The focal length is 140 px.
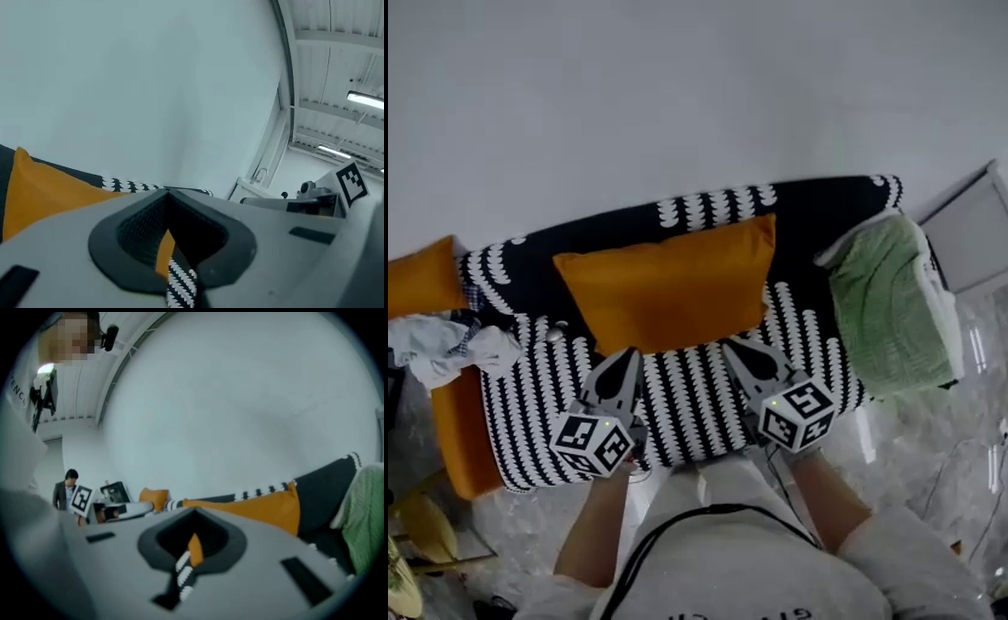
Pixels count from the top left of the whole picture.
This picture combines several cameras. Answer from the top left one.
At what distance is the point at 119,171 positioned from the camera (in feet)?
1.551

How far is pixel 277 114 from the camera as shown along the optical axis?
2.665 meters

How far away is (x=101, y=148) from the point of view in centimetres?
39.5

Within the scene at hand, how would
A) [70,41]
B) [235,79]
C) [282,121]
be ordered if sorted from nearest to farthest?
[70,41], [235,79], [282,121]

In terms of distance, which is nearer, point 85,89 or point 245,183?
point 85,89

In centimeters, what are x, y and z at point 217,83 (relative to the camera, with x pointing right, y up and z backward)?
(15.1, 37.7, -69.1)

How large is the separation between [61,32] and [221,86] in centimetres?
77.0

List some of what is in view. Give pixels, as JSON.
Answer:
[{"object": "cushion", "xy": [44, 192]}]

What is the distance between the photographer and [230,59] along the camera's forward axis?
702 mm

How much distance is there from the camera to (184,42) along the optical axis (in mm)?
455

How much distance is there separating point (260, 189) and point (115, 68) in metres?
1.493

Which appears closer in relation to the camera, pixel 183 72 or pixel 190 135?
pixel 183 72

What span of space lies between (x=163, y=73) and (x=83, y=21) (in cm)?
32.7

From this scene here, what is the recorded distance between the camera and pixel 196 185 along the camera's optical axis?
2.927 ft

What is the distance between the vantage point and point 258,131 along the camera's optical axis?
1432mm

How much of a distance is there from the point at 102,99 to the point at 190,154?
1.648 ft

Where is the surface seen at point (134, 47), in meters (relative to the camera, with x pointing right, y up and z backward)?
(-0.179, 0.344, -0.333)

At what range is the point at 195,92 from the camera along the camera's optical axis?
1.977 feet
